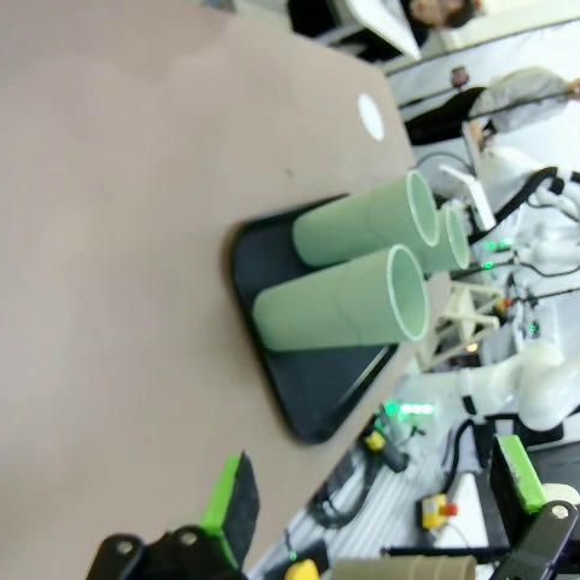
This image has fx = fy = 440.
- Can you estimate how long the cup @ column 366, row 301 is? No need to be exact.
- 0.17 meters
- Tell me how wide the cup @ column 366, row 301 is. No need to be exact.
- 0.07 meters
